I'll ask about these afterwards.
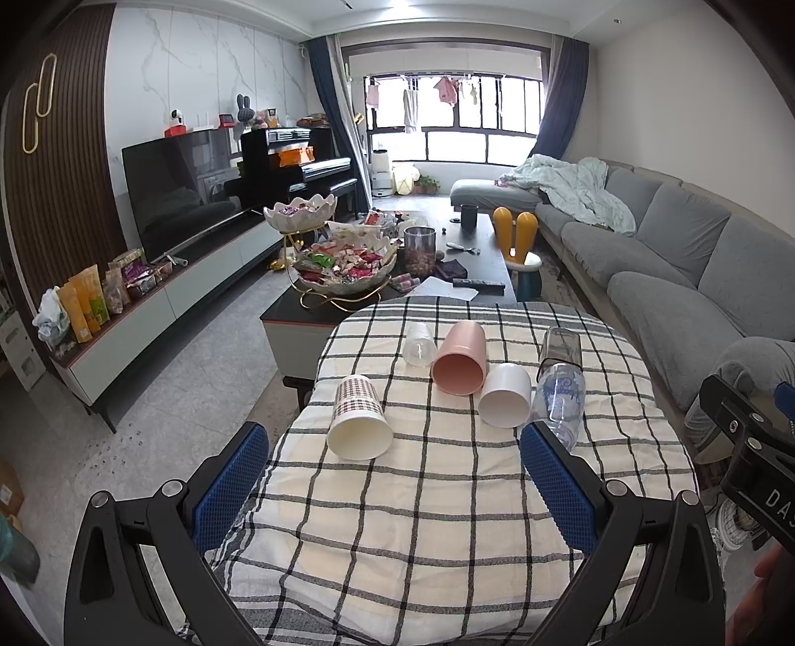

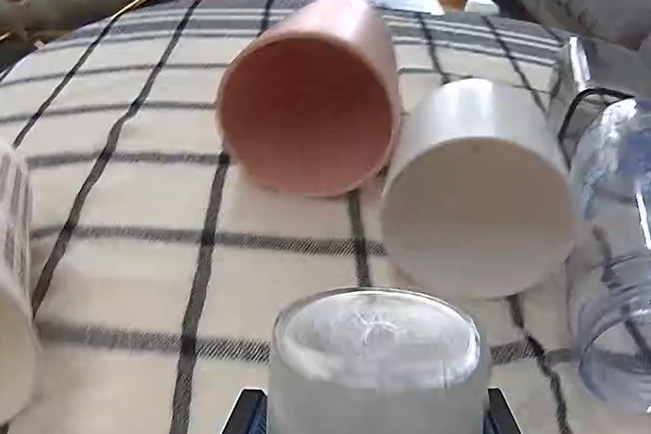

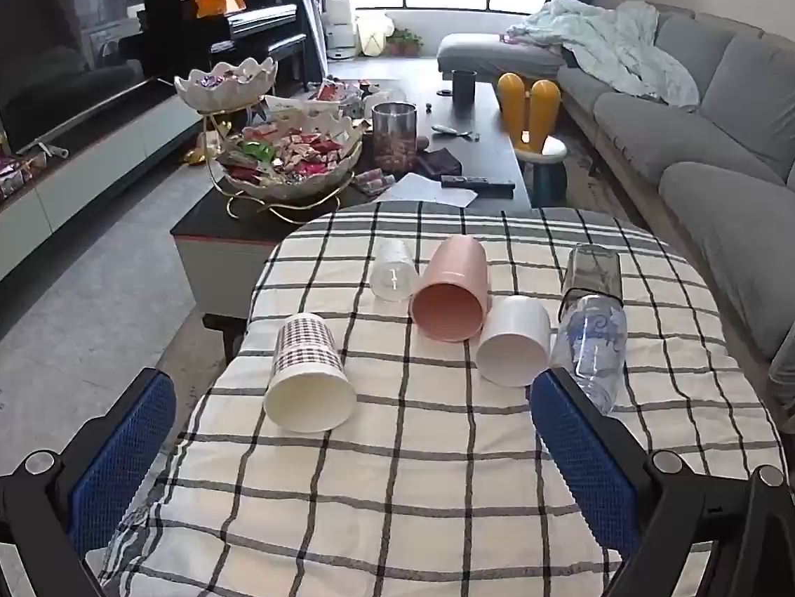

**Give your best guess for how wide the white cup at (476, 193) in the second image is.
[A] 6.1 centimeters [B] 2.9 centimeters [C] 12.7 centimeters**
A

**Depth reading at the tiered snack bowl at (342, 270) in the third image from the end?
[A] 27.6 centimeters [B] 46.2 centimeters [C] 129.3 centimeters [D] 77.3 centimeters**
D

